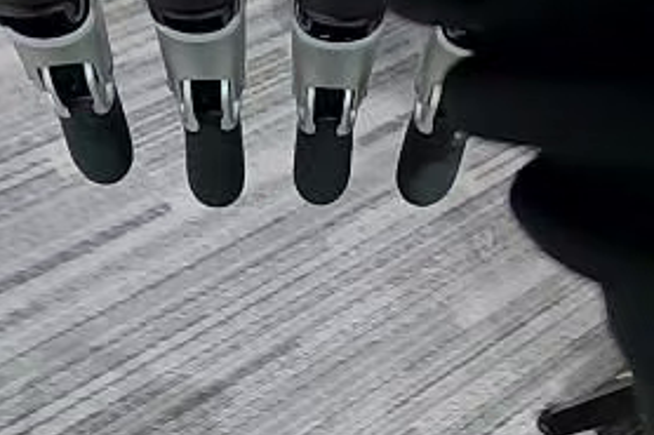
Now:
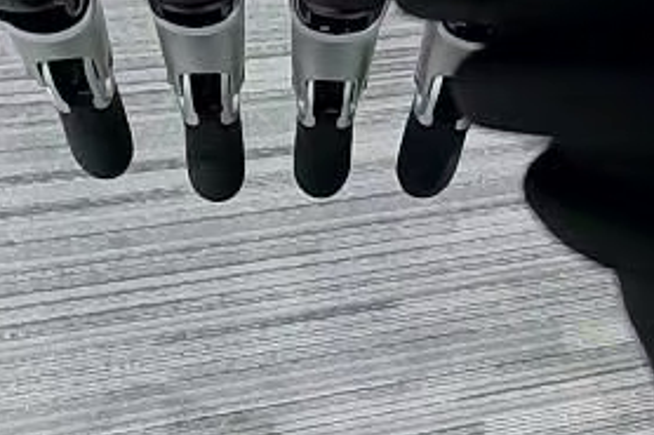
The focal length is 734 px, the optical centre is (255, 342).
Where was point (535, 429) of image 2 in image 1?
[461, 414]
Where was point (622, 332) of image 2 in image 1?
[503, 293]
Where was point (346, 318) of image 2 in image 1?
[252, 375]
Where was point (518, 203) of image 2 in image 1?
[370, 200]
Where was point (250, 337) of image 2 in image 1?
[164, 431]
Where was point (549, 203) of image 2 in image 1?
on the gripper
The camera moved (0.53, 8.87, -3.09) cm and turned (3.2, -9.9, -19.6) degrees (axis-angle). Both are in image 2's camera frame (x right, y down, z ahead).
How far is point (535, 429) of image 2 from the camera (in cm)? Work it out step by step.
Same point in image 1: (461, 414)
Lens distortion: small
Without the rotation = (461, 414) rotated by (-3.2, 9.9, 19.6) degrees = (559, 553)
Parallax in y = 553 - 429 = 124 px
Pixels from centre = 553 - 342 = 211 px
Depth = (focal length * move down - pixels from centre * move ahead) / parallax = (734 * 8.87 - 211 * (-3.09)) / 124 = (6510.58 - (-651.99)) / 124 = 7162.57 / 124 = 57.8 cm
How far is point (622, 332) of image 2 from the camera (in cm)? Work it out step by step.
Same point in image 1: (503, 293)
Lens distortion: small
Without the rotation = (503, 293) rotated by (-3.2, 9.9, 19.6) degrees = (648, 447)
Parallax in y = 447 - 332 = 115 px
Pixels from centre = 447 - 342 = 105 px
Depth = (focal length * move down - pixels from centre * move ahead) / parallax = (734 * 8.87 - 105 * (-3.09)) / 115 = (6510.58 - (-324.45)) / 115 = 6835.03 / 115 = 59.4 cm
